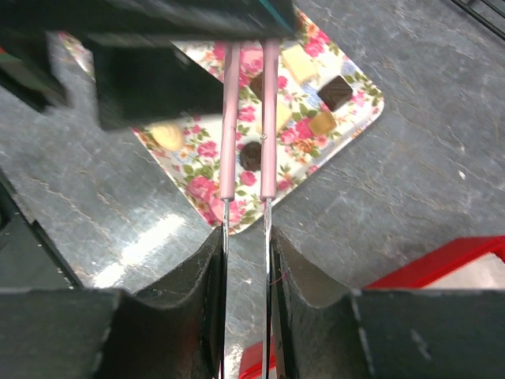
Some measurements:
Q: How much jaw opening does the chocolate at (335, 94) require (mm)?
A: 28 mm
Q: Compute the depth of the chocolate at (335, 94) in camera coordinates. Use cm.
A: 30.4 cm
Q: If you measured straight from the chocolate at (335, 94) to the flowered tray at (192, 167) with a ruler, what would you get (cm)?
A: 16.0 cm
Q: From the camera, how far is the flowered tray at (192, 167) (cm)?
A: 30.8 cm
